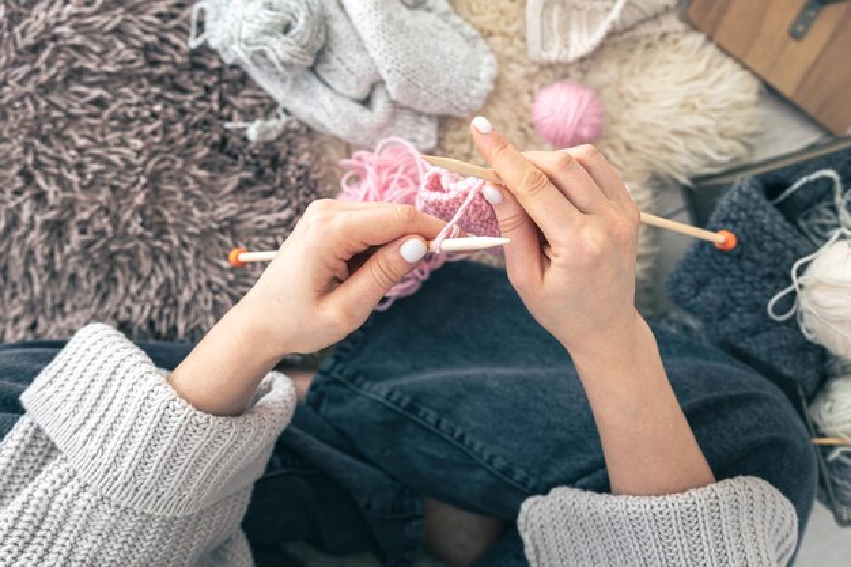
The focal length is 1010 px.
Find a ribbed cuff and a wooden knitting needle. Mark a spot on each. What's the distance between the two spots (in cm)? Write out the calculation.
Ribbed cuff: at (150, 426), depth: about 71.2 cm
Wooden knitting needle: at (653, 220), depth: about 72.7 cm
Difference in the image plane: about 38.6 cm
Depth difference = 72.7 - 71.2 = 1.5 cm
Distance = sqrt(difference in the image plane^2 + depth difference^2) = sqrt(38.6^2 + 1.5^2) = 38.6 cm
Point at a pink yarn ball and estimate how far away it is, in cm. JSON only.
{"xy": [567, 114], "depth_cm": 92.7}
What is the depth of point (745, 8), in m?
0.946
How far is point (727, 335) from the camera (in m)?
0.900
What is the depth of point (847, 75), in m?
0.947
